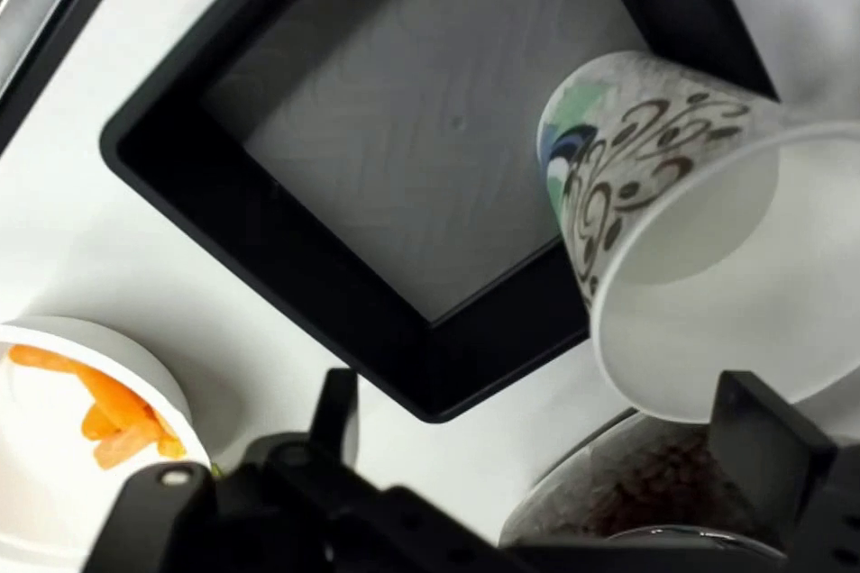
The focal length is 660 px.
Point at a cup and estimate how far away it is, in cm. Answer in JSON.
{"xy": [751, 222], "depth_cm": 20.8}
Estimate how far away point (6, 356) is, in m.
0.32
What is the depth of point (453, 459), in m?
0.36
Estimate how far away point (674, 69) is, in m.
0.20
